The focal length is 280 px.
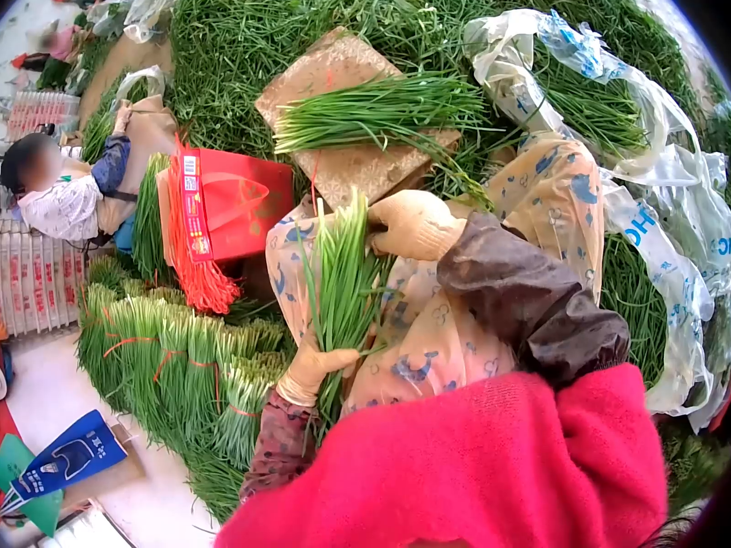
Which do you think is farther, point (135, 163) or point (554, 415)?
point (135, 163)

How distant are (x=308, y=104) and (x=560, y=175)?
0.529 m

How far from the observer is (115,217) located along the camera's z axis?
0.775m

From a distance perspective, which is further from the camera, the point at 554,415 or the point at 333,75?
the point at 333,75

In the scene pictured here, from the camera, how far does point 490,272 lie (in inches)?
10.34

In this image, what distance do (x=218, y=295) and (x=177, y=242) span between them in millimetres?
172

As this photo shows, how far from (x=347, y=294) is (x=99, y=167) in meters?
1.056

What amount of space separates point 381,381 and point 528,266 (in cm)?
20.2

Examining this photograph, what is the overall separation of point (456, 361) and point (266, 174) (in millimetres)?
757

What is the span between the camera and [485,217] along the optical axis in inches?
11.44

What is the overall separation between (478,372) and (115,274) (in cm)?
144.4

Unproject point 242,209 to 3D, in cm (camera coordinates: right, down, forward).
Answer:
(-31.7, -16.9, 66.6)

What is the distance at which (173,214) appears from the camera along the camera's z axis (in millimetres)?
557

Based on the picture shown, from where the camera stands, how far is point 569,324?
0.213 metres

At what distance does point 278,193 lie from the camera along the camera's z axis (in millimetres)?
803

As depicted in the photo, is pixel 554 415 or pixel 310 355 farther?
pixel 310 355

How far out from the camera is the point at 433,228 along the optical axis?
29.5 centimetres

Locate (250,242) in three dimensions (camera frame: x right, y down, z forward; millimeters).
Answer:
(-300, -84, 687)

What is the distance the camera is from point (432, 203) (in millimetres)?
316

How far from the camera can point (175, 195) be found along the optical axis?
0.550 metres

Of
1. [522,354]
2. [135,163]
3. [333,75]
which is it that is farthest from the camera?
[135,163]

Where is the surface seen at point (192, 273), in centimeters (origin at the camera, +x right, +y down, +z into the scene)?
(-39.5, -0.3, 55.5)

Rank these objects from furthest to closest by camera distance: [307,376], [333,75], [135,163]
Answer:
[135,163], [333,75], [307,376]
